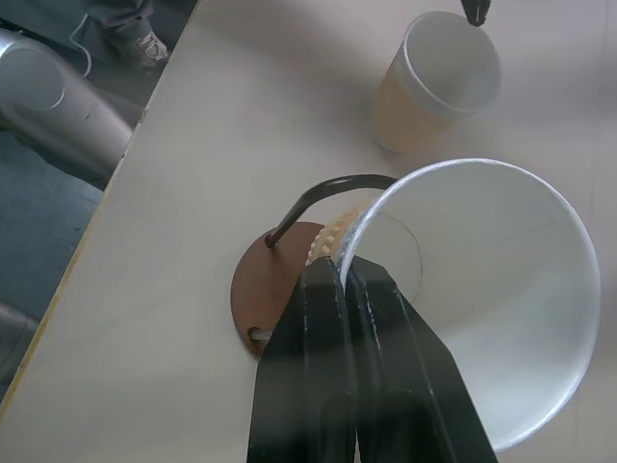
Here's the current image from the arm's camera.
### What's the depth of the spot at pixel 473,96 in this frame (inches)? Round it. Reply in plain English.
Around 11 in.

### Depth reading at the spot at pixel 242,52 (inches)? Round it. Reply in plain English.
Close to 12 in.

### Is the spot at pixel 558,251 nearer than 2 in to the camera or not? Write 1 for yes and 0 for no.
0

